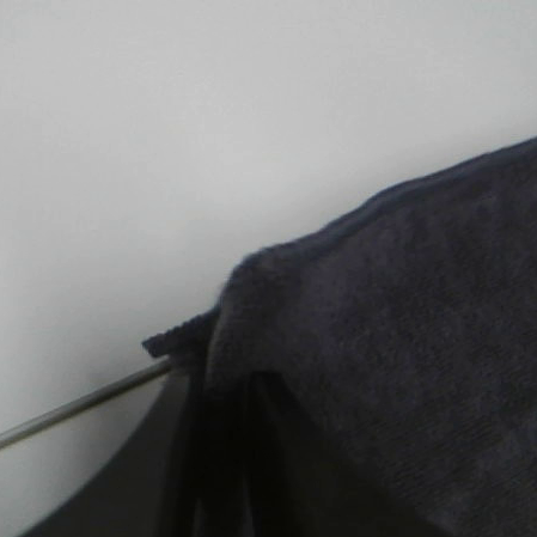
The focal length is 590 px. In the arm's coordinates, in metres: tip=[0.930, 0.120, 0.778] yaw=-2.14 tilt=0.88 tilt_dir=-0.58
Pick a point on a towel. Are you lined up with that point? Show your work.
Towel: pixel (439, 336)
Where the gripper would land, going straight down: (213, 464)
Error right in the image: about 0.070 m
Error up in the image: about 0.039 m
Image right, in the arm's axes = (cos(yaw), sin(yaw)) = (cos(-2.14), sin(-2.14)) = (-0.539, -0.842)
Image up, in the arm's axes = (-sin(yaw), cos(yaw)) = (0.842, -0.539)
Move = error right * image right + error up * image up = 0.070 * (-0.539, -0.842) + 0.039 * (0.842, -0.539) = (-0.005, -0.080) m
Target = tip + move = (0.930, 0.120) + (-0.005, -0.080) = (0.925, 0.040) m
Distance to move = sqrt((-0.005)^2 + (-0.080)^2) = 0.080 m
Lined up (within 0.02 m)? 0.080 >= 0.02, so no
